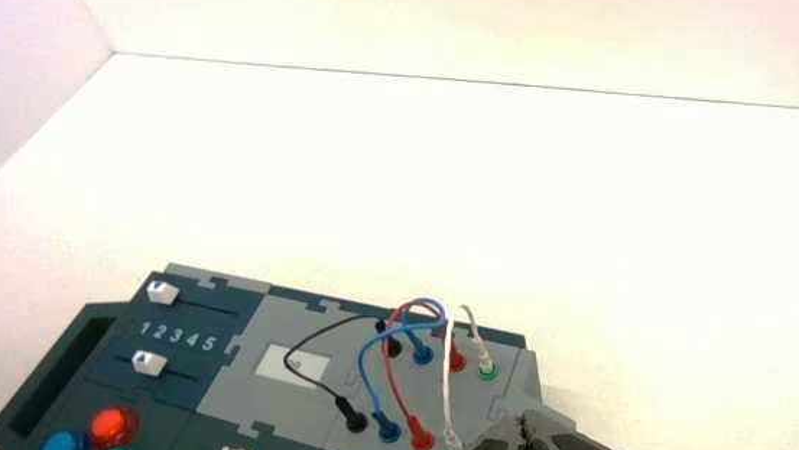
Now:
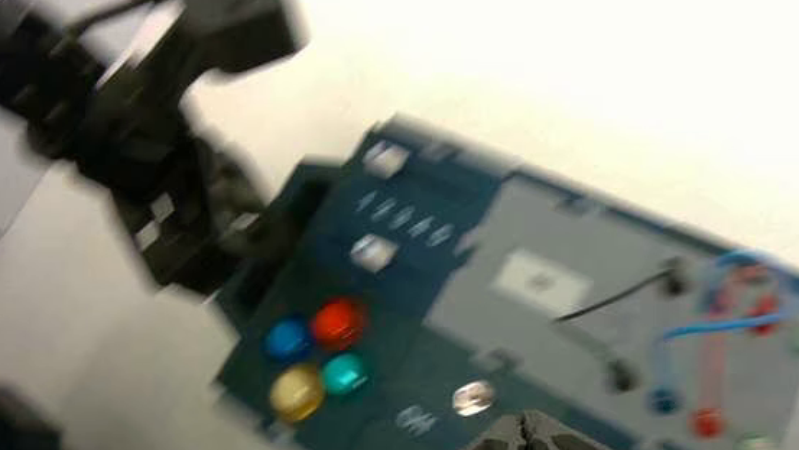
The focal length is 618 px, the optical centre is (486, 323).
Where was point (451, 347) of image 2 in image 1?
[217, 427]
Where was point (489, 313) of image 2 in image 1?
[249, 394]
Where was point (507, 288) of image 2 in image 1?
[268, 372]
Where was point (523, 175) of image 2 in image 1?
[280, 289]
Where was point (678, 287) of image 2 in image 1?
[396, 348]
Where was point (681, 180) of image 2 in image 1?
[414, 292]
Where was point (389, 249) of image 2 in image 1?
[161, 360]
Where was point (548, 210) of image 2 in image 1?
[301, 310]
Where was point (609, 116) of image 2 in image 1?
[358, 256]
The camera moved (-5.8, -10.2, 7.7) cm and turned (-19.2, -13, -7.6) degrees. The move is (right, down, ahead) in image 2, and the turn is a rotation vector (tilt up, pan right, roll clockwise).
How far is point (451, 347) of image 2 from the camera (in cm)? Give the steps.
Same point in image 1: (217, 427)
Lens distortion: small
Corrected for the turn = (217, 427) rotated by (19.2, 13, 7.6) degrees = (373, 192)
Shift in y = 192 - 347 = -155 px
Pixels from centre = 192 - 323 = -131 px
Depth = (focal length × move down - pixels from centre × move ahead) / shift = (618 × (-10.2) - (-131) × 7.7) / (-155) = (-6303.6 - (-1008.7)) / (-155) = -5294.9 / (-155) = 34.2 cm
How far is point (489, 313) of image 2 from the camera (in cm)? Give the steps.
Same point in image 1: (249, 394)
Lens distortion: small
Corrected for the turn = (249, 394) rotated by (19.2, 13, 7.6) degrees = (403, 164)
Shift in y = 164 - 313 = -149 px
Pixels from centre = 164 - 323 = -159 px
Depth = (focal length × move down - pixels from centre × move ahead) / shift = (618 × (-10.2) - (-159) × 7.7) / (-149) = (-6303.6 - (-1224.3)) / (-149) = -5079.3 / (-149) = 34.1 cm
